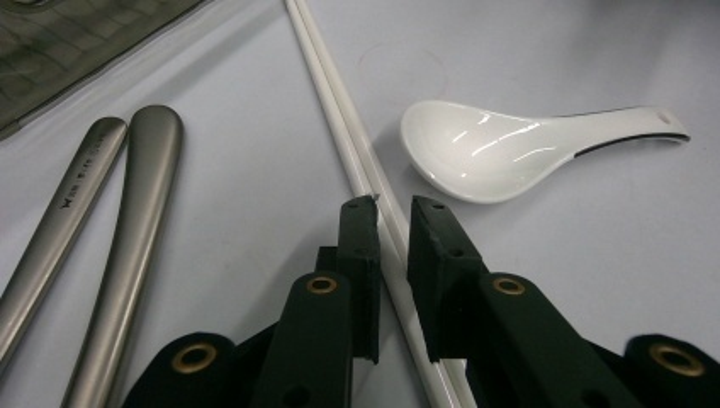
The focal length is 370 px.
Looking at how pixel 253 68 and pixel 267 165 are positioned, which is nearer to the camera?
pixel 267 165

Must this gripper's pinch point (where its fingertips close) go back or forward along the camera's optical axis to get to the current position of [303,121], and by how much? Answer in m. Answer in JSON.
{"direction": "forward", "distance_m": 0.030}

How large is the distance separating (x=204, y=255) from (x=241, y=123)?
0.175ft

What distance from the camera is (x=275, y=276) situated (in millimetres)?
114

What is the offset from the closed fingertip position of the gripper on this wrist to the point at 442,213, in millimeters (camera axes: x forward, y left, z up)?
(-23, -11, 5)

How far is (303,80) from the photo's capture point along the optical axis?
0.504ft

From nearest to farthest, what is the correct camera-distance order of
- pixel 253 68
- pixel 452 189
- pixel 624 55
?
pixel 452 189
pixel 253 68
pixel 624 55

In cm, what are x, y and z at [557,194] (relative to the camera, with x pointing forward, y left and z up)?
(13.9, -7.5, 0.4)

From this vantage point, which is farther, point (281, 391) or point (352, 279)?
point (352, 279)

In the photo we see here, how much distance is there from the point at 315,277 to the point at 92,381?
0.227ft

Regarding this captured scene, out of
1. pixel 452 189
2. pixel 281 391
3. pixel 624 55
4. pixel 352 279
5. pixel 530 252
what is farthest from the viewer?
pixel 624 55

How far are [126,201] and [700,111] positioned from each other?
0.790 ft

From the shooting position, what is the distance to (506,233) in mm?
129

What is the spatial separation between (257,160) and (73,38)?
7.6 cm

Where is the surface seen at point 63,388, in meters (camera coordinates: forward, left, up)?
(0.094, 0.076, -0.047)

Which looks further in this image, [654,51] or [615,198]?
[654,51]

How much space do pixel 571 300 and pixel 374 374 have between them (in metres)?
0.069

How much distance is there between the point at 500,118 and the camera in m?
0.136

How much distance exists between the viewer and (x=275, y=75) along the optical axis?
153mm

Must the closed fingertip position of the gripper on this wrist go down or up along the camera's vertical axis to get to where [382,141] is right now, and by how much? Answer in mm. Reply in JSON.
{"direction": "up", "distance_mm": 31}

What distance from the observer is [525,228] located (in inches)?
5.15

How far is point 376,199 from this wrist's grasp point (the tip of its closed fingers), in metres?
0.019

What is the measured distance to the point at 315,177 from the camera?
13.2 centimetres

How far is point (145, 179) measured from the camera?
120 millimetres

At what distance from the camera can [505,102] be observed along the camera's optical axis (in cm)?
15.9

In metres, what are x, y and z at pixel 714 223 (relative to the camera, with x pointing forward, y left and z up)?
(0.140, -0.135, -0.007)

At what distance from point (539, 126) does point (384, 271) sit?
8.5 centimetres
